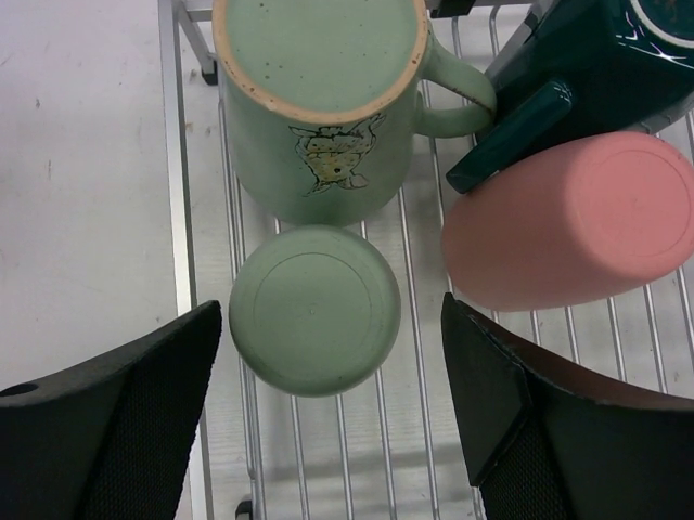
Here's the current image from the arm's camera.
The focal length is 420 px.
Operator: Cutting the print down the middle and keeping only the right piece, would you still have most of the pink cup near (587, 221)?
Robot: yes
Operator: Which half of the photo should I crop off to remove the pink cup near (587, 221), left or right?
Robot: right
